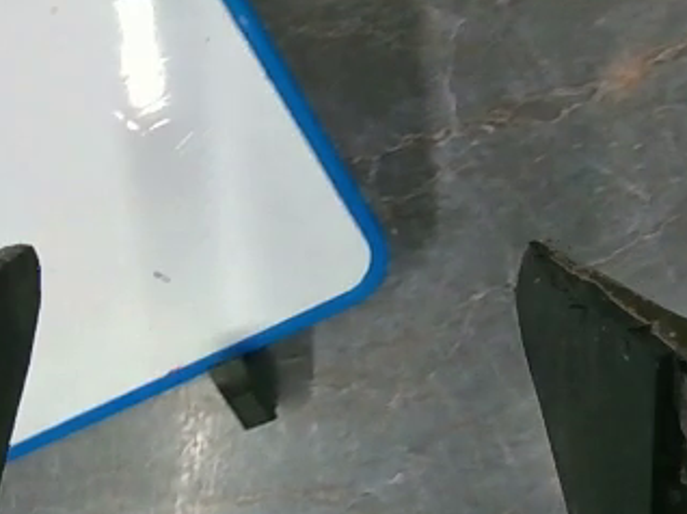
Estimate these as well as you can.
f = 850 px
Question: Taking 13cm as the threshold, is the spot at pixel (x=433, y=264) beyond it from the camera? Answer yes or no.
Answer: Yes.

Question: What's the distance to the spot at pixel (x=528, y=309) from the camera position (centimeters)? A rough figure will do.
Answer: 15cm.

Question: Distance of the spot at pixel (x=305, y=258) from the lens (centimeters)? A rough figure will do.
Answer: 28cm.

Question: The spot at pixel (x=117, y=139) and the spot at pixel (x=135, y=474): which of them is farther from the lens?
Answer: The spot at pixel (x=135, y=474).

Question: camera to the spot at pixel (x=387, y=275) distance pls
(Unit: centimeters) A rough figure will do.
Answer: 32cm.

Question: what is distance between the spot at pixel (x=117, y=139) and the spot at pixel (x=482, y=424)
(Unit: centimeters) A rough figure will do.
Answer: 16cm.

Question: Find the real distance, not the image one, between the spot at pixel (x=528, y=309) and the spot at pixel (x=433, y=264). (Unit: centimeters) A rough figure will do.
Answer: 17cm.

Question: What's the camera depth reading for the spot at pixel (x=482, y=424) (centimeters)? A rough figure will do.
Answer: 31cm.

